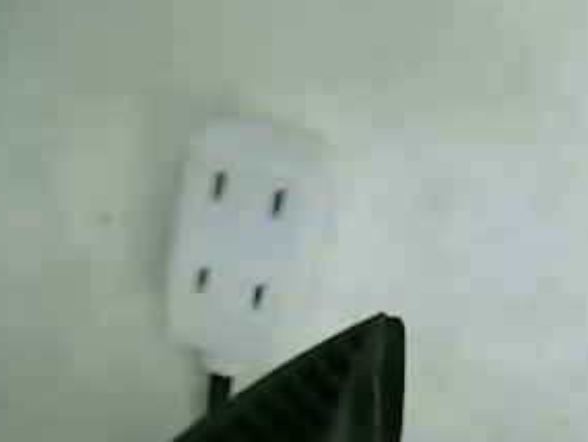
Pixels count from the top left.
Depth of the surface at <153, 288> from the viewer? 24.3 cm
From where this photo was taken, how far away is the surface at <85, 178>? 23.6 cm
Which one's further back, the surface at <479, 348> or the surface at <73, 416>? The surface at <73, 416>
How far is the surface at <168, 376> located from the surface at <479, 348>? 8.2 cm
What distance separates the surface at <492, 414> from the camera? 23.0 cm
